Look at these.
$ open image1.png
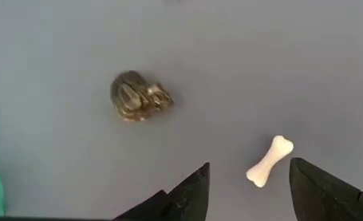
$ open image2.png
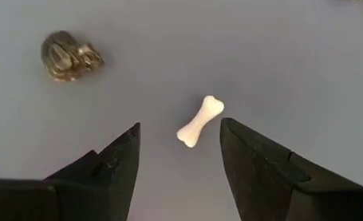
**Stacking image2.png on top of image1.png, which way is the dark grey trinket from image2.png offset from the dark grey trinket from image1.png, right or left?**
left

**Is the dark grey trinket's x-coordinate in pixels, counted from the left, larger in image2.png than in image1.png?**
no

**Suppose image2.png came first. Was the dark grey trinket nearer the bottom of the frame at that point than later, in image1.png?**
no

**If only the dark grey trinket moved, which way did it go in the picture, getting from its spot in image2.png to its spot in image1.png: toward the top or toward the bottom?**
toward the bottom

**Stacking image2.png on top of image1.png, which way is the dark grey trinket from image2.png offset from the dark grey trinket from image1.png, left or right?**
left

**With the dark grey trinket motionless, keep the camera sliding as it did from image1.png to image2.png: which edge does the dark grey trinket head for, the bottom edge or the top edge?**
the top edge

